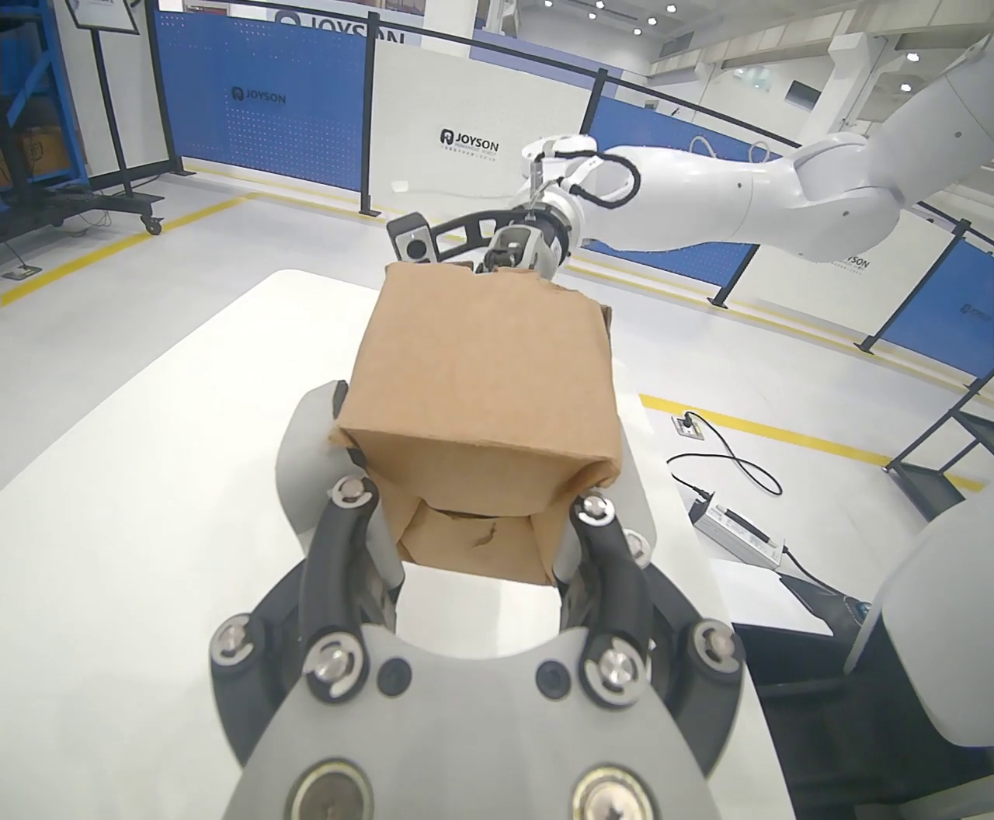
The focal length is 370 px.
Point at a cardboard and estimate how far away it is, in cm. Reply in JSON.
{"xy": [481, 414], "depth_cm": 9.4}
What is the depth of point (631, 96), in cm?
224.6
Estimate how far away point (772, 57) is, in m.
3.859
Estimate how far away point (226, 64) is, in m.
2.268
